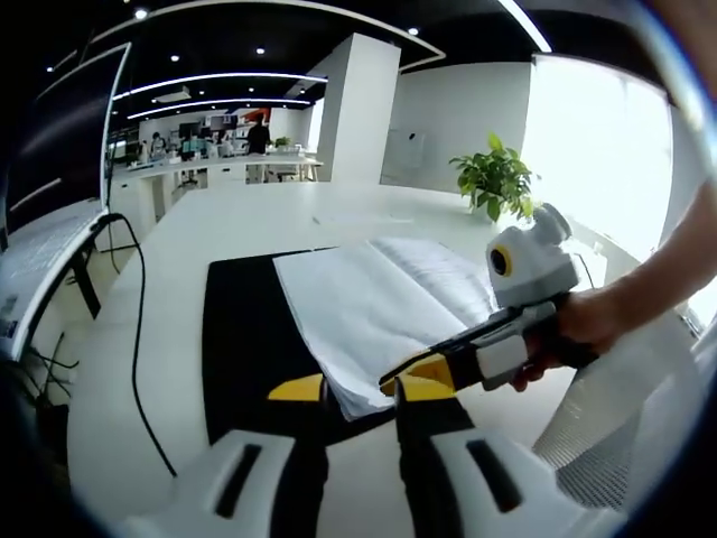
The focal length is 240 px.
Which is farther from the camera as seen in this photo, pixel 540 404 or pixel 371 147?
pixel 371 147

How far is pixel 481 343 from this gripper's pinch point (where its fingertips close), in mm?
76

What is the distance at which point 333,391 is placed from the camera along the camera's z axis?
0.184 meters

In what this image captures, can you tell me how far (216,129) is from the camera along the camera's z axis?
3.393 m

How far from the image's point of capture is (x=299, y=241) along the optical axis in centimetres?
45.1

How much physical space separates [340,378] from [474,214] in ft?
3.065

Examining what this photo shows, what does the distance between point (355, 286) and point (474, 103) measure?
3174mm

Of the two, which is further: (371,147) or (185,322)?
(371,147)

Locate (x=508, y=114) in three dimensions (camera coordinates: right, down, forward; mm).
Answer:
(1668, -1754, 1865)

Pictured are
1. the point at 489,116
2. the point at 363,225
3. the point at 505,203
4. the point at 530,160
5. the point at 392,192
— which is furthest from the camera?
the point at 489,116

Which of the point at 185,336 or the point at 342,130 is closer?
the point at 185,336

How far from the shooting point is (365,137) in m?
2.657

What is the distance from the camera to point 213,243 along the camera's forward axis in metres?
0.397

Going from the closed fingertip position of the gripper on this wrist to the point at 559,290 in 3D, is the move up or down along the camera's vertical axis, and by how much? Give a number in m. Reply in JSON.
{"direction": "up", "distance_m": 0.043}

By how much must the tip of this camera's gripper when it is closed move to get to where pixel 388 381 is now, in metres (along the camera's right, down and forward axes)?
(0.016, 0.025, 0.044)

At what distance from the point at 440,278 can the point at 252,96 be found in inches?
277.64

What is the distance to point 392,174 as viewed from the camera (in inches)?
138.24

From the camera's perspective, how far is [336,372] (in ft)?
0.668

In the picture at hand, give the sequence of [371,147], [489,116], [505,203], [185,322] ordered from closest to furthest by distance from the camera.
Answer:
[185,322]
[505,203]
[489,116]
[371,147]

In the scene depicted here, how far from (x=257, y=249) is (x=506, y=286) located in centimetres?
39.1

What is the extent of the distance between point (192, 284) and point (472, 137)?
311.2cm

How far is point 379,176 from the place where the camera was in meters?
3.069

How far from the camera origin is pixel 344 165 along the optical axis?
2737 mm

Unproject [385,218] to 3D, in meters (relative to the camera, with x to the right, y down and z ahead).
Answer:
(0.070, -0.147, 0.666)

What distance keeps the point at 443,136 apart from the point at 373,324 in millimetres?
3287

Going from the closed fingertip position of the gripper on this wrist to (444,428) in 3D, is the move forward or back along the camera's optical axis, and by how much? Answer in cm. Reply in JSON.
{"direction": "back", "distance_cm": 5.5}

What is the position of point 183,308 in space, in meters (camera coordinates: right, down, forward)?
(-0.228, 0.051, 0.236)
